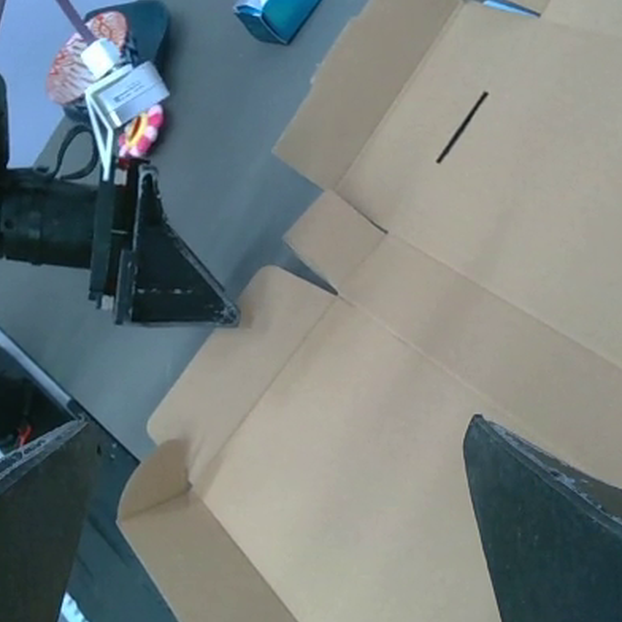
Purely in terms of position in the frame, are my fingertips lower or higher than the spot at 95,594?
In the frame, the fingertips appear higher than the spot at 95,594.

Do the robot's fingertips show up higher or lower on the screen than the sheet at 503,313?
The robot's fingertips are lower in the frame.

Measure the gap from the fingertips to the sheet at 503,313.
The gap is 278 mm.

